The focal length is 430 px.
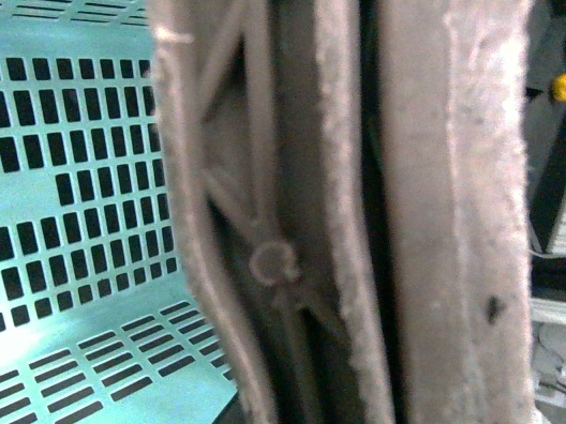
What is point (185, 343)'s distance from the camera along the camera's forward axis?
29.7 centimetres

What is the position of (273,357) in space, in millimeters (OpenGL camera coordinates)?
(-2, -28, -84)

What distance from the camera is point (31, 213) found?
0.28 m

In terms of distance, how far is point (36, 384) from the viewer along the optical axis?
0.27 metres

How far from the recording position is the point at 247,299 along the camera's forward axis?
0.08m

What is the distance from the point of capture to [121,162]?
0.31m

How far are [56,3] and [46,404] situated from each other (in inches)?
8.79

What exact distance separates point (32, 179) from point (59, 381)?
0.422ft

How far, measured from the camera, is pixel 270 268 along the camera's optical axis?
3.19 inches

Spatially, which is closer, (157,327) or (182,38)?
(182,38)

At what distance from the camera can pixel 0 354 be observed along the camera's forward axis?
283mm

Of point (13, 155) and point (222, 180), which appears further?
point (13, 155)

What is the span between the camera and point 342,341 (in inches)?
3.20

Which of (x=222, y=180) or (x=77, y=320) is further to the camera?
(x=77, y=320)

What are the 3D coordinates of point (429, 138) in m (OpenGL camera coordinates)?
(0.026, 0.013, -0.076)

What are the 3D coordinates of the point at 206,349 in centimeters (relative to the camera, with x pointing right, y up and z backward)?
(-5.1, -9.2, -28.9)

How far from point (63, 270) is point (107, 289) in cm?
3.4

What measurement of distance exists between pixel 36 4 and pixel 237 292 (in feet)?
0.72

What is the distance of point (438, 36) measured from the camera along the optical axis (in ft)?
0.24

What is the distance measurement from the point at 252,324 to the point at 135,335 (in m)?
0.26

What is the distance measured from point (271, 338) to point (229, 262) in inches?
0.67
